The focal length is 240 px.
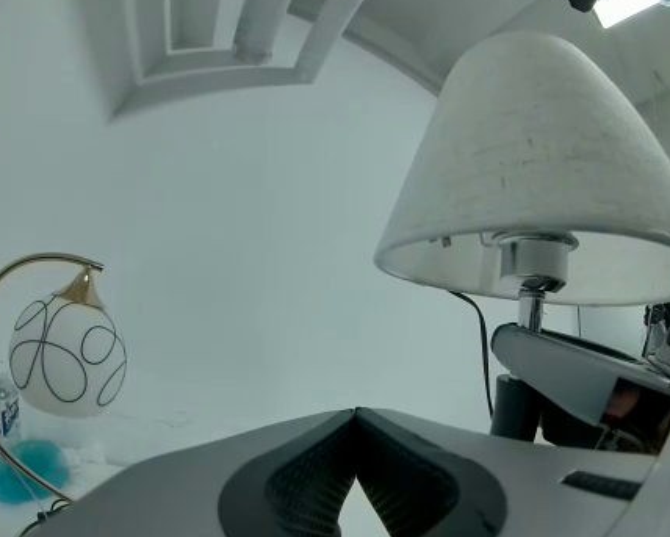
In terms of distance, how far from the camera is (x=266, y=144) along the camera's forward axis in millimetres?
633

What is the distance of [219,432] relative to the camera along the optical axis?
0.43 meters

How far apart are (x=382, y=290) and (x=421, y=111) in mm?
938

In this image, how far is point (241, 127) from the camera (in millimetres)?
614

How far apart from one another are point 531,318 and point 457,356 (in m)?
0.77

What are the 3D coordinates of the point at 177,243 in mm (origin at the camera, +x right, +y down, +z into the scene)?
(-351, -60, 487)

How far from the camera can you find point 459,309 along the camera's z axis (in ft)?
2.62

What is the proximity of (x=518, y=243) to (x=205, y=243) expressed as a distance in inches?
22.28

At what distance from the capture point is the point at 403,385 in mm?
634

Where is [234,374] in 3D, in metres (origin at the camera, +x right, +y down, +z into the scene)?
(-0.226, 0.228, 0.473)

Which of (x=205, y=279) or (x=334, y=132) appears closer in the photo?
(x=205, y=279)

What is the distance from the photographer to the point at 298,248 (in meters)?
0.60

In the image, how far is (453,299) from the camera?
2.608 feet

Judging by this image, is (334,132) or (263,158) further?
(334,132)

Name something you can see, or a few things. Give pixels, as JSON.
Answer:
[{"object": "shade", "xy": [540, 154]}]

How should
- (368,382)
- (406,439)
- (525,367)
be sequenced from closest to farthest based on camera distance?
(406,439), (525,367), (368,382)

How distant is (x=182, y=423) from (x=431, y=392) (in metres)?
0.70

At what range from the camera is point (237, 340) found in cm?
49.3
